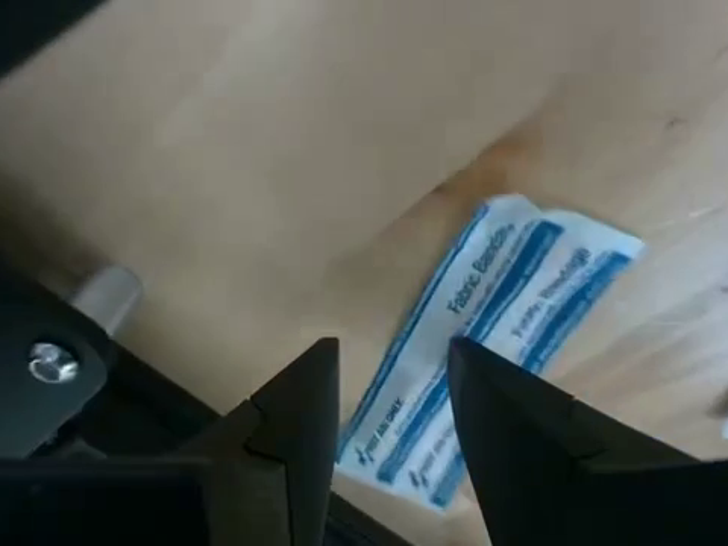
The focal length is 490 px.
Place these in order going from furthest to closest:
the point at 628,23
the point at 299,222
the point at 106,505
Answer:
1. the point at 299,222
2. the point at 628,23
3. the point at 106,505

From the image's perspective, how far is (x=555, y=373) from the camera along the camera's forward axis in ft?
0.363

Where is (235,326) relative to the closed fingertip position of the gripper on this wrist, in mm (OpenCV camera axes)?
(-37, -8, 1)

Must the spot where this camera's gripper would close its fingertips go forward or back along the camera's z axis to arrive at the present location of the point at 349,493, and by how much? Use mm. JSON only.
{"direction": "forward", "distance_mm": 34}

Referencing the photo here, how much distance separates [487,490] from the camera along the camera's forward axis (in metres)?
0.084

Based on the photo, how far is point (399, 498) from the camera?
5.60 inches

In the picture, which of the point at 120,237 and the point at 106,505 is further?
the point at 120,237

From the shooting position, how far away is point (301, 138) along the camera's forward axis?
0.086m

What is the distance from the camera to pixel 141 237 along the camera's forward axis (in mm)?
99

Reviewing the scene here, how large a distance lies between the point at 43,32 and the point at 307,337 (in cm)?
7.4

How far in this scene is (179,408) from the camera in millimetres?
122

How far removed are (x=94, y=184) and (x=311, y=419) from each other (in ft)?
0.207

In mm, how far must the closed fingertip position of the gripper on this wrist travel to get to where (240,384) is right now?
41

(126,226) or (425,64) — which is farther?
(126,226)

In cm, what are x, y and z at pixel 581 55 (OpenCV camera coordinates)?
(3.3, -3.3, 7.5)

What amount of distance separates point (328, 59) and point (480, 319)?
59mm

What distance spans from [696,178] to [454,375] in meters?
0.056

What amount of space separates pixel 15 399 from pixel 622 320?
0.120 meters

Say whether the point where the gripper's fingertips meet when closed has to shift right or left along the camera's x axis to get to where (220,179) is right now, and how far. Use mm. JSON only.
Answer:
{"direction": "left", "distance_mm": 34}

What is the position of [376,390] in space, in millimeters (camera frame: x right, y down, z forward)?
(3, 28, 118)

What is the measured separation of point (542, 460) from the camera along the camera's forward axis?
66 mm

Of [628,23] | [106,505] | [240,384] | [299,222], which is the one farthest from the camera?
[240,384]

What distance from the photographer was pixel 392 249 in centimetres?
9.6

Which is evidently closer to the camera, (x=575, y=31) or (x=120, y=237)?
(x=575, y=31)

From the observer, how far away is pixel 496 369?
0.088m

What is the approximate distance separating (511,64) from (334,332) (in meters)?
0.064

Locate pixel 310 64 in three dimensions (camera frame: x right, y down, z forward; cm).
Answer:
(-0.9, -3.3, 7.9)
